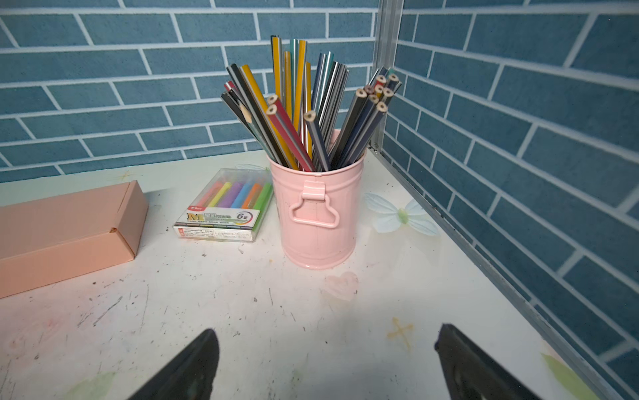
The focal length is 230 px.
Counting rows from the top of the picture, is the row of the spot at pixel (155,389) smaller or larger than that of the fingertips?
larger
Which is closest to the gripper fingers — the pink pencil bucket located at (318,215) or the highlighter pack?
pink pencil bucket
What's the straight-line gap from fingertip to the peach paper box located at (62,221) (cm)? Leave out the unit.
34.1
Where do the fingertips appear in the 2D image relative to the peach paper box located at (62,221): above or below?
below
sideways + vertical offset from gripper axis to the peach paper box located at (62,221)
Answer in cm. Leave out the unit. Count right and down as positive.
-29.6, 3.9
